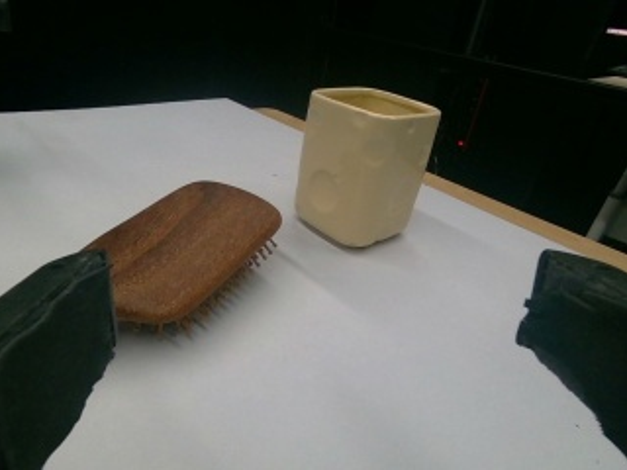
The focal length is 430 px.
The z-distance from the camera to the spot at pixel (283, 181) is 0.448 m.
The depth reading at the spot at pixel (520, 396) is 0.238 m.
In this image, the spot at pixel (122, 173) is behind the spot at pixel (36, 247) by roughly 0.123 m.
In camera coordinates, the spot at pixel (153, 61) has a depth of 0.889 m.
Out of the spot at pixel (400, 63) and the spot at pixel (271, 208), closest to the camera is the spot at pixel (271, 208).
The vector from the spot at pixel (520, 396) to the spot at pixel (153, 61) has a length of 0.918 m.
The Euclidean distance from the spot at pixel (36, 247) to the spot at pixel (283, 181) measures 0.240 m.
